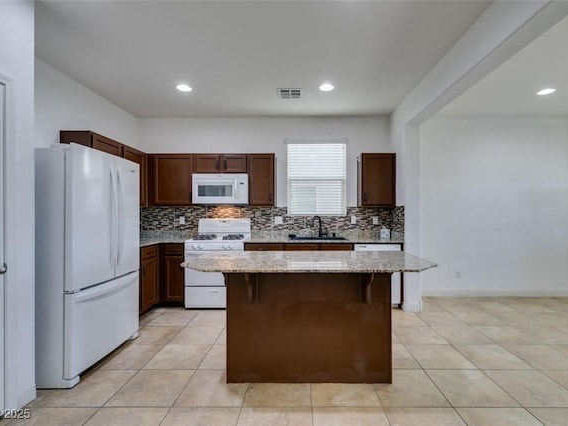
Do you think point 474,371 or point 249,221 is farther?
point 249,221

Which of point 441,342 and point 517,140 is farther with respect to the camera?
point 517,140

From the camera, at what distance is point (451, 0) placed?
6.93 feet

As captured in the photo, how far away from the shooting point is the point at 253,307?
7.87ft

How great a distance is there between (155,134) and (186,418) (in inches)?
161

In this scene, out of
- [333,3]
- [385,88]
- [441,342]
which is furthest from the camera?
[385,88]

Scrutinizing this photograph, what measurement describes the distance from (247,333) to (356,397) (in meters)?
0.90

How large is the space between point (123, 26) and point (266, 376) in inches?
116

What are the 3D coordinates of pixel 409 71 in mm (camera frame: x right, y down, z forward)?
(1315, -1479, 3186)

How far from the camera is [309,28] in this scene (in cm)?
246

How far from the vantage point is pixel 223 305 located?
13.7ft

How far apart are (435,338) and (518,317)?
1.45m

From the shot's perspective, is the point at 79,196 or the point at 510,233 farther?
the point at 510,233

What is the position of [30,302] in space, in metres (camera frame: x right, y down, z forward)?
(-1.73, 0.61, 2.17)

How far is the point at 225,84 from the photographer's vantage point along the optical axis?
3550 millimetres

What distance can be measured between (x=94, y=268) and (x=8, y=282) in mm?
586

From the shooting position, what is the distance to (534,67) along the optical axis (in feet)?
9.87

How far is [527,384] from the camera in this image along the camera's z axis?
7.48ft

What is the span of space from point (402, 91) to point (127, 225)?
11.2 feet

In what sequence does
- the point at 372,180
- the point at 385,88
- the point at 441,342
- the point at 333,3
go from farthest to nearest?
the point at 372,180
the point at 385,88
the point at 441,342
the point at 333,3

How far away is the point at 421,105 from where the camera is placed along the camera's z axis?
3.43m

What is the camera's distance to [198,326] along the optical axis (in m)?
3.62

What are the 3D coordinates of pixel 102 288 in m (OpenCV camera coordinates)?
(-1.52, 0.63, 2.64)
